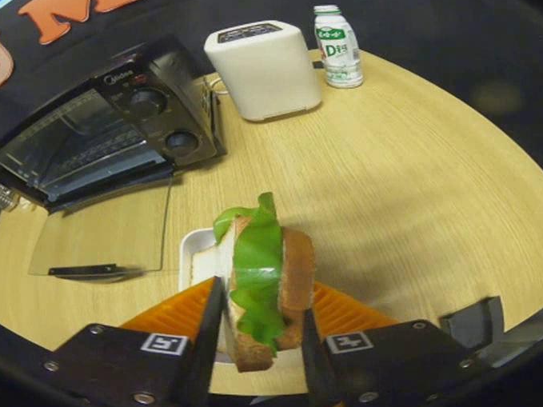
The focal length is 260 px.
> Find the difference in distance from the camera, pixel [244, 101] versus pixel [257, 47]. Measure in inches. Digits only.
2.9
> Distance of pixel [118, 170] relative to the bottle at pixel [337, 47] in inches? Digits only.
15.8
> Tell me how far into the scene the white plate sits, measured from the camera. Measure in inches. Digits only.
9.5
> Work out how far pixel [345, 52] is from the camera's viewpoint. Measure in inches. Digits only.
13.2
